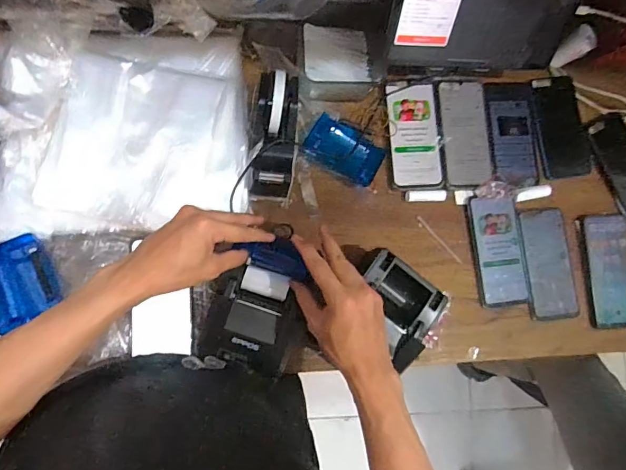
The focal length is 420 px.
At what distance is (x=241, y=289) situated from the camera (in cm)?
49.9

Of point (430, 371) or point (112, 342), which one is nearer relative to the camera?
point (112, 342)

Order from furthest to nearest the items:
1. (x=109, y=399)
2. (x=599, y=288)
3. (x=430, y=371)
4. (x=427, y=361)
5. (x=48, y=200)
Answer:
(x=430, y=371) → (x=599, y=288) → (x=427, y=361) → (x=48, y=200) → (x=109, y=399)

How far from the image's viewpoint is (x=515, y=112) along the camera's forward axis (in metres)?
0.67

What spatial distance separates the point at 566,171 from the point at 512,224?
0.435ft

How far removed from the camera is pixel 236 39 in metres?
0.58

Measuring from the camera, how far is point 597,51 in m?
0.65

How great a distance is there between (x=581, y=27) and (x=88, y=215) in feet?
2.47

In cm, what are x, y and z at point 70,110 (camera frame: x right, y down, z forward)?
(-30.8, -15.7, 50.5)

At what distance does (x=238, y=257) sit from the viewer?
0.45 meters

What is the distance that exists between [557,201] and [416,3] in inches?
14.57

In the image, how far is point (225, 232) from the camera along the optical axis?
1.373 feet

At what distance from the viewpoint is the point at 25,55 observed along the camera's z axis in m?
0.48

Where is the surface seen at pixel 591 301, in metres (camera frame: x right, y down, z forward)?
(0.417, 0.100, 0.662)

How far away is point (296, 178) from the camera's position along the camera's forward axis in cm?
59.9

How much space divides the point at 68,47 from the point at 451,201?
56.0 centimetres

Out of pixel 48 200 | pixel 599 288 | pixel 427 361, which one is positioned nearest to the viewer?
pixel 48 200

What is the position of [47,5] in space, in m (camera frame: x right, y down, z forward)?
(-0.308, -0.266, 0.457)

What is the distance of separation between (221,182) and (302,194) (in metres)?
0.12

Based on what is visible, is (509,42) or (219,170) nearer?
(219,170)

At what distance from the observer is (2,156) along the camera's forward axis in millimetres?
494

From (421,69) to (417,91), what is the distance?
3.3cm

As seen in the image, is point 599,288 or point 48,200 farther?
point 599,288
